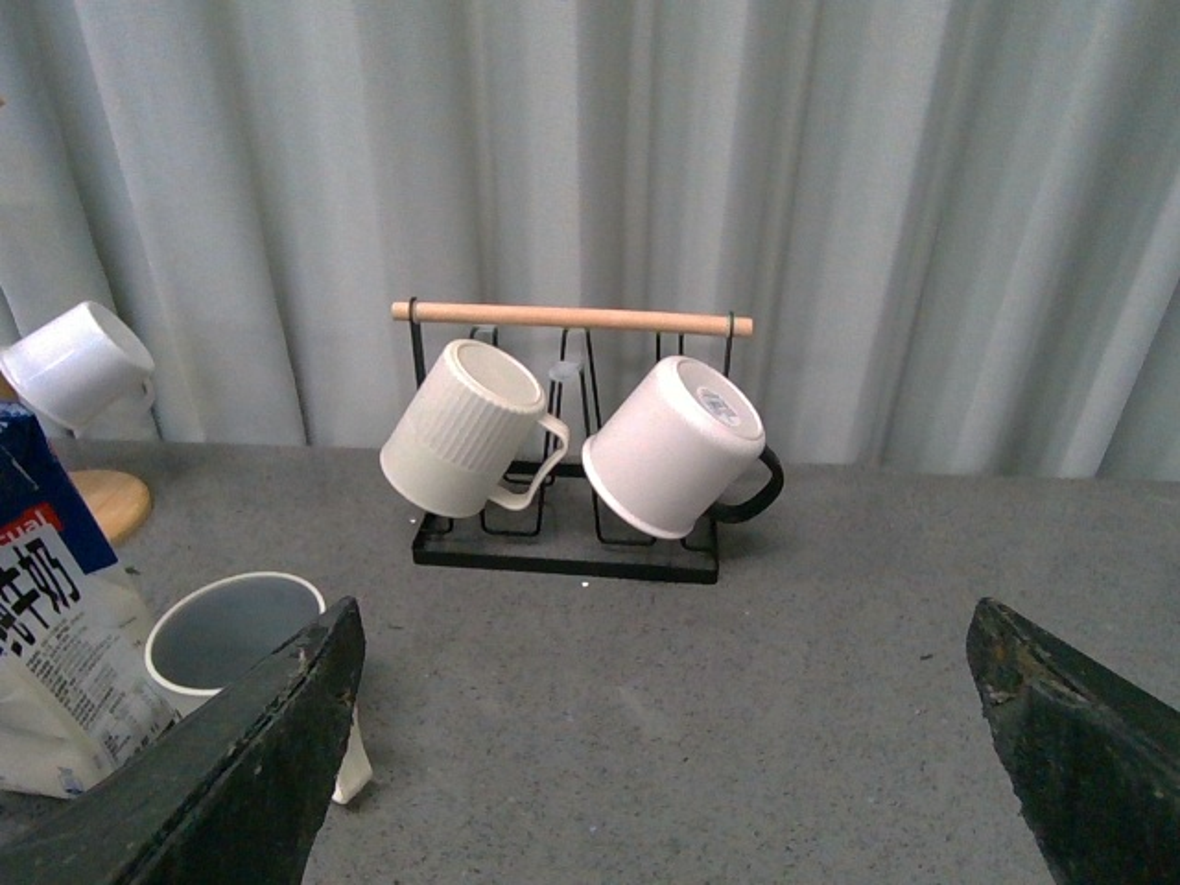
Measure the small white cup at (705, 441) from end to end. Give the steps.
True size ≈ 11.4 cm
Edges: (626, 520), (748, 399)
Apparent size = √((748 - 626)² + (520 - 399)²) = 172 px
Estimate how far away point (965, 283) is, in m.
0.629
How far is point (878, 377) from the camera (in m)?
0.657
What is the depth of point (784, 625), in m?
0.501
